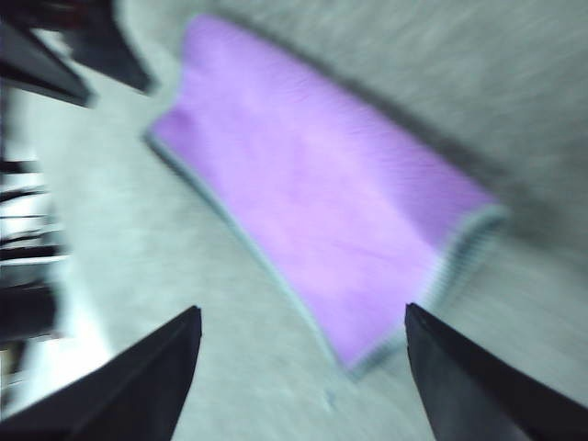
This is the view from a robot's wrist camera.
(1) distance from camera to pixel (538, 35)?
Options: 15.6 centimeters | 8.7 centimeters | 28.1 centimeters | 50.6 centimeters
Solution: 15.6 centimeters
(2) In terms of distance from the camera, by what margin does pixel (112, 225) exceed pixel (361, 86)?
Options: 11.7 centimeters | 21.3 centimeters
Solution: 21.3 centimeters
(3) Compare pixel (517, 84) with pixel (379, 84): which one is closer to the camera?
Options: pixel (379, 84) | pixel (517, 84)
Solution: pixel (517, 84)
